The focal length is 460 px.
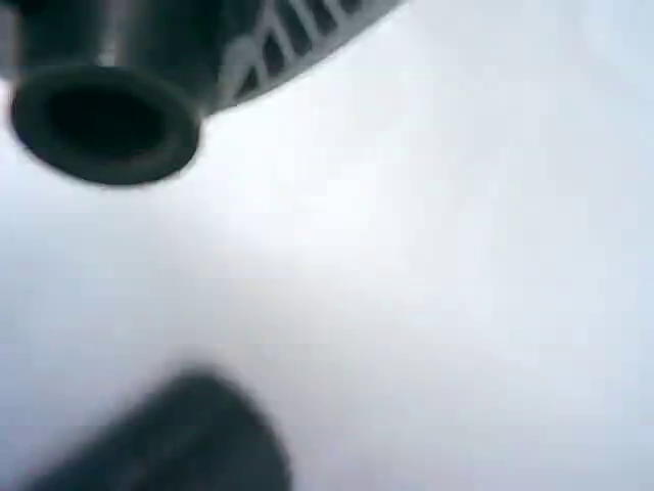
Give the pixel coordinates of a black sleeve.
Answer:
[102,124]

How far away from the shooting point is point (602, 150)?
13.7 centimetres
